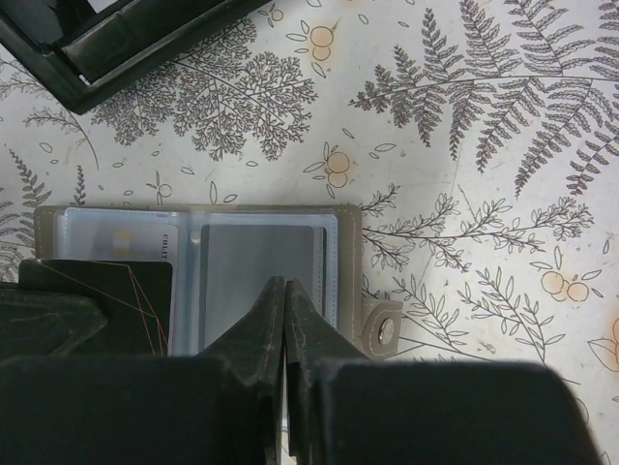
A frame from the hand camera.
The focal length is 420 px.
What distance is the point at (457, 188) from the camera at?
Approx. 0.187 m.

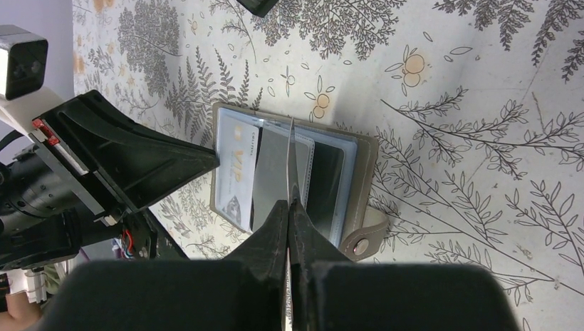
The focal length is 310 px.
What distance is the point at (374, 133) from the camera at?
Approx. 0.181 m.

